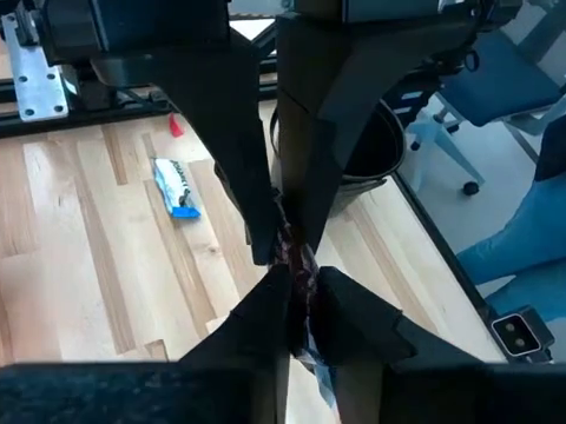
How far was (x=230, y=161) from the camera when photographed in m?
0.095

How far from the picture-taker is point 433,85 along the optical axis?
0.710 metres

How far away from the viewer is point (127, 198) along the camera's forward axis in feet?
1.408

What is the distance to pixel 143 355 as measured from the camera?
354 mm

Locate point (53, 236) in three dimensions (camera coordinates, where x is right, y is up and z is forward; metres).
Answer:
(-0.238, -0.025, 0.386)

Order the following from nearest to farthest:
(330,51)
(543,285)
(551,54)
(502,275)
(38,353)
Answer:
(330,51) → (38,353) → (543,285) → (502,275) → (551,54)

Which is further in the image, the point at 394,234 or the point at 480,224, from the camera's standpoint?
the point at 480,224

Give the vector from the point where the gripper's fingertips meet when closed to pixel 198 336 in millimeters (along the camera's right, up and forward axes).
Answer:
(-91, -104, 266)

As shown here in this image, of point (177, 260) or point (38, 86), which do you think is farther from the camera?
point (38, 86)

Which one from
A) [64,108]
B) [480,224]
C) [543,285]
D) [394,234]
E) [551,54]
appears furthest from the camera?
[480,224]

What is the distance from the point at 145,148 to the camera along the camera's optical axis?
0.469 metres

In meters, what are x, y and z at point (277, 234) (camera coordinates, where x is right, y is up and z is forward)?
(-0.002, -0.007, 0.117)

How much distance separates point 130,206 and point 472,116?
48.08 inches

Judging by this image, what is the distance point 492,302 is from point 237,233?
3.069 feet

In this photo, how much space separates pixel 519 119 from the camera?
140.2 centimetres

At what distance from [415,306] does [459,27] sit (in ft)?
1.387

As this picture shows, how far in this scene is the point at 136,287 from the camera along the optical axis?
0.382m

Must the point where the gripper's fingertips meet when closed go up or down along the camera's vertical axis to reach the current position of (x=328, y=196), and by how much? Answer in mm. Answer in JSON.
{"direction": "up", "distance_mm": 25}

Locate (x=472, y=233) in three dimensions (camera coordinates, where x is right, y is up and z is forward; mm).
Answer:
(811, -94, 1656)

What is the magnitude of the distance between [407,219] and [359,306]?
0.469 metres

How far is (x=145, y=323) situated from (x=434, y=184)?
161.7cm

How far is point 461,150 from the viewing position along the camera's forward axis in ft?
6.243

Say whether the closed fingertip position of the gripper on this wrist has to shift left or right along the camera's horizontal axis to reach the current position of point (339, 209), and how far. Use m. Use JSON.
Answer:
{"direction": "right", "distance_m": 0.062}

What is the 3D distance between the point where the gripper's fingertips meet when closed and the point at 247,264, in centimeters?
32.4

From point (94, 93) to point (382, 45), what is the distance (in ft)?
1.449

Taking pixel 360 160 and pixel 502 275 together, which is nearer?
pixel 360 160

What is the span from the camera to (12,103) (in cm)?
44.8
